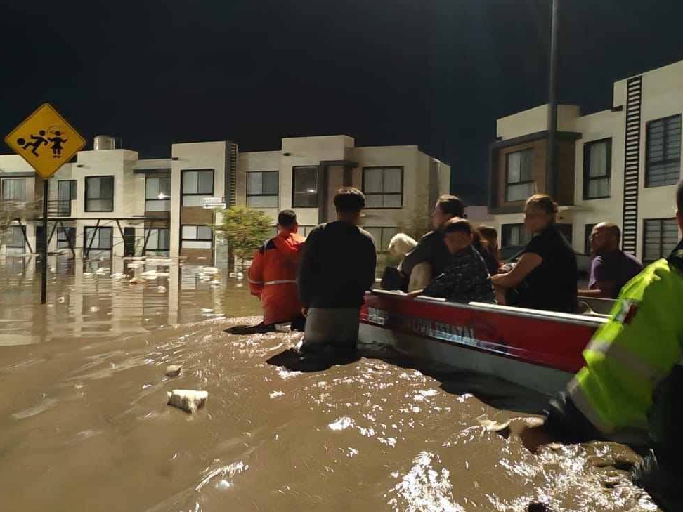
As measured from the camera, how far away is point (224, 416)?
370 centimetres

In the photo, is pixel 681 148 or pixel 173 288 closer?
pixel 173 288

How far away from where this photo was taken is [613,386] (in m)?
2.16

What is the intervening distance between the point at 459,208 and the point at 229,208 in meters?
19.8

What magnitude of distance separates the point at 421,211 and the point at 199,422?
88.1 ft

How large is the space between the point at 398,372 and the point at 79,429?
8.39ft

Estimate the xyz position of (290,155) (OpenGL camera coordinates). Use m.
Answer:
(-2.87, 5.61, -32.01)

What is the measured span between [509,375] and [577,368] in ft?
2.17

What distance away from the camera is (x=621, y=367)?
7.05 ft

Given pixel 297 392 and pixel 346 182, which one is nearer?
pixel 297 392

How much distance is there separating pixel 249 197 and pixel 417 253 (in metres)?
28.9

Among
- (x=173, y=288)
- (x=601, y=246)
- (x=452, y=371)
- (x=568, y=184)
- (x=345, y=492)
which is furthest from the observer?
(x=568, y=184)

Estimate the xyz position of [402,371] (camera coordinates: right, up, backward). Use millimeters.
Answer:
(514, -987, -4973)

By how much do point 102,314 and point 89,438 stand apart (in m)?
5.94

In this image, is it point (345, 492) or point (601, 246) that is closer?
point (345, 492)

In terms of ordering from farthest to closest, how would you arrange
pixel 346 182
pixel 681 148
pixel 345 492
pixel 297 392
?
pixel 346 182 > pixel 681 148 > pixel 297 392 > pixel 345 492

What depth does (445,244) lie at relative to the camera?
5.77 metres

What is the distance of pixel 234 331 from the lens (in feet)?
23.0

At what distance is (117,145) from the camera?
1507 inches

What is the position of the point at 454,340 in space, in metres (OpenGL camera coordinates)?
(0.99, -0.74, -5.14)

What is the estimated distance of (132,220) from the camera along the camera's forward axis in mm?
35749

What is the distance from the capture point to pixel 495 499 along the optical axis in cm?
266

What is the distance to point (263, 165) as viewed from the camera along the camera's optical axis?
33.4 m
